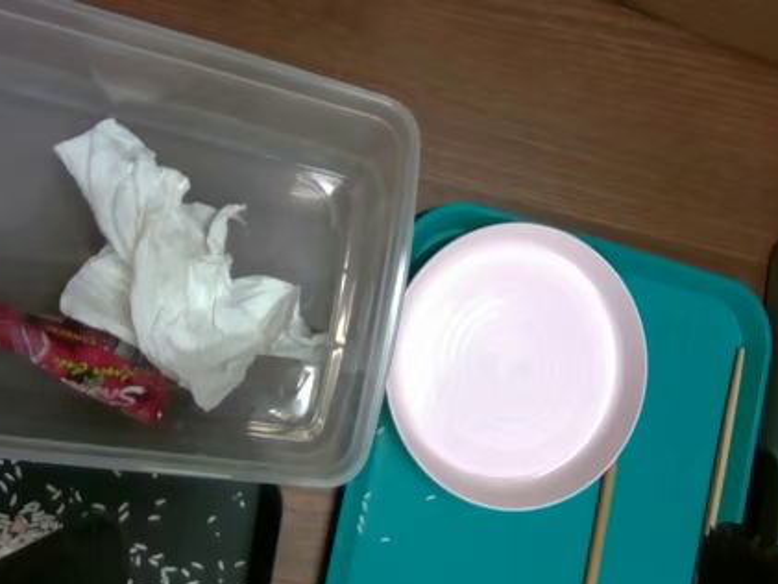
The gap from the gripper tips to the plate at (518,372) is around 32 centimetres.
Measured against the claw, the tissue at (152,292) lies left.
The tissue at (152,292) is at a depth of 30 centimetres.
